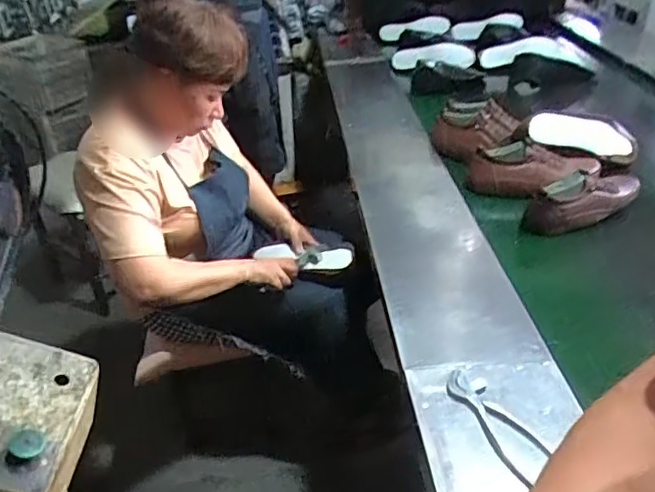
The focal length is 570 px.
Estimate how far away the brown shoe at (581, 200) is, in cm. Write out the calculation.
Edges: (522, 228), (636, 177)
Physical span across the view: about 27.8 cm
Apparent span = sqrt((636 - 522)^2 + (228 - 177)^2) = 125 px
Distance from the camera = focal length * physical span / apparent span = 570 * 27.8 / 125 = 126.8 cm
